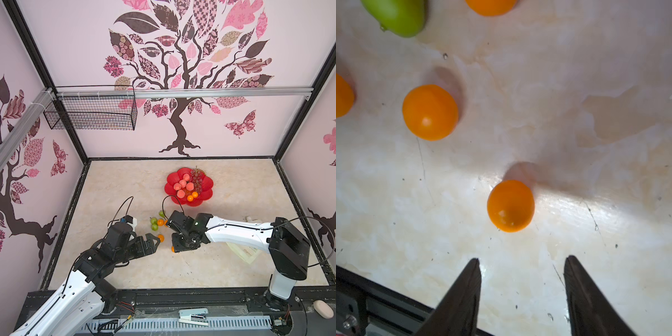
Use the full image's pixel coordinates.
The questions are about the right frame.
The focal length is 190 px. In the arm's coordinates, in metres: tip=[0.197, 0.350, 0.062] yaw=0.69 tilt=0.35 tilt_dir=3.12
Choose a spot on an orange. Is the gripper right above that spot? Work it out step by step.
Orange: at (511, 206)
Where the gripper would land: (539, 214)
Error right in the picture ≈ -0.014 m
Error up in the picture ≈ 0.017 m
Picture right, in the arm's axes = (cos(yaw), sin(yaw)) = (cos(0.69), sin(0.69)) = (0.771, 0.637)
Picture up, in the arm's axes = (-sin(yaw), cos(yaw)) = (-0.637, 0.771)
Move = error right × picture right + error up × picture up = -0.014 × (0.771, 0.637) + 0.017 × (-0.637, 0.771) = (-0.022, 0.004) m
New position = tip + move = (0.197, 0.350) + (-0.022, 0.004) = (0.175, 0.354) m
Distance to move = √((-0.022)² + 0.004²) = 0.022 m
Lined up (within 0.02 m)? 0.022 ≥ 0.02, so no
